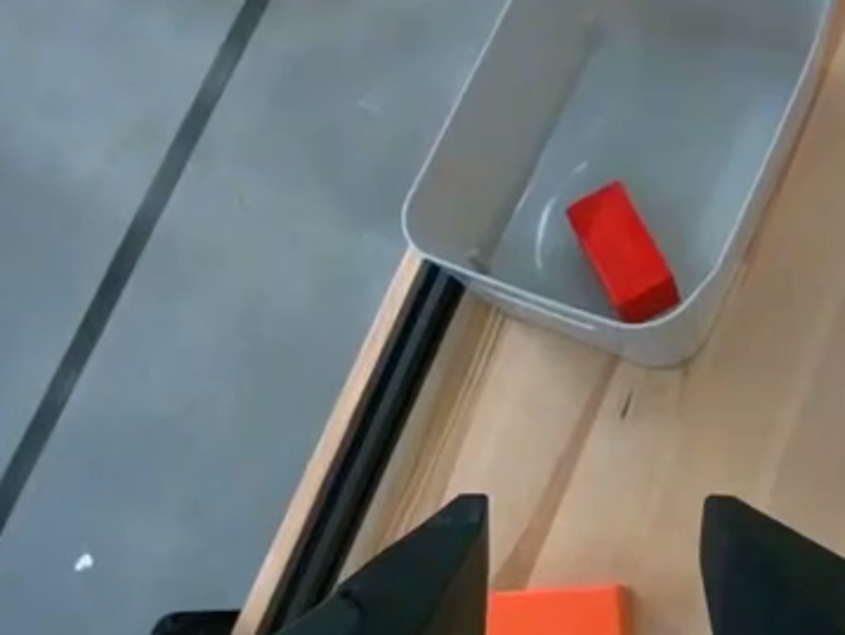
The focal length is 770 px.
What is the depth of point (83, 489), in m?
1.58
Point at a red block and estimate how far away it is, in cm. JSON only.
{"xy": [621, 249], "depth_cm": 35.6}
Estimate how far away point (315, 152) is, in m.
1.59
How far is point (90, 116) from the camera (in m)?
1.85
